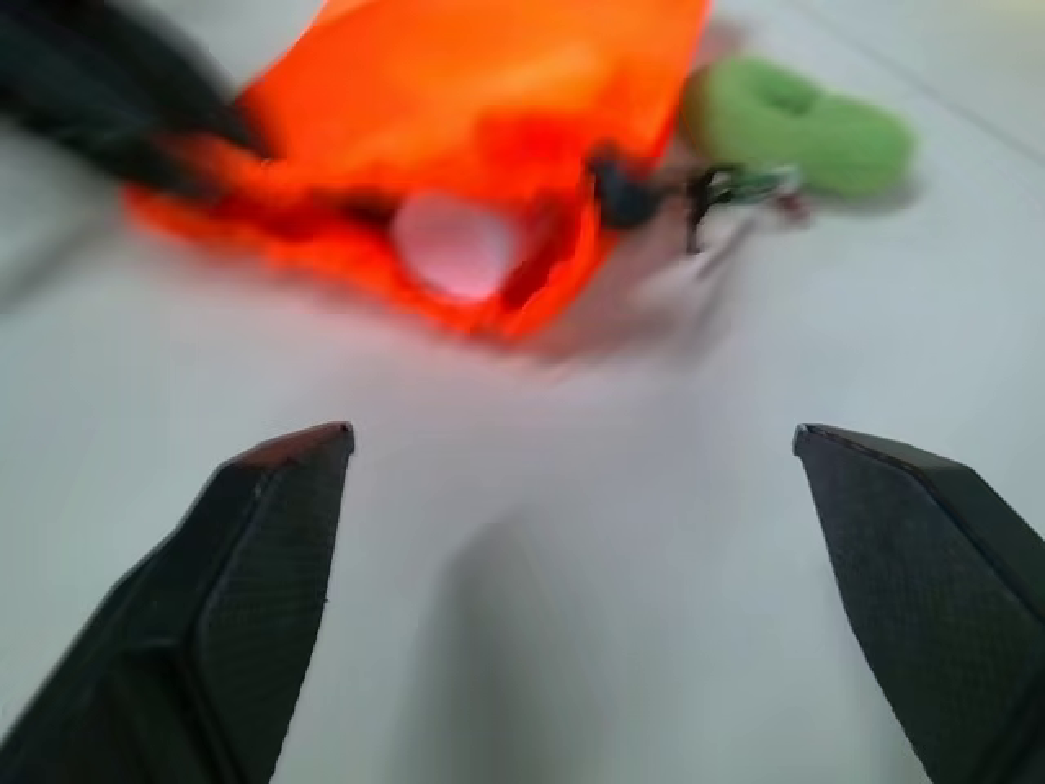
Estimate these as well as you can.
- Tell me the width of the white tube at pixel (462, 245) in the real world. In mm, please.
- about 22 mm
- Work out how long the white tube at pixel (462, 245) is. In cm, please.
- about 3.1 cm
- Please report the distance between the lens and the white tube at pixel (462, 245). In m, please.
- about 0.151 m
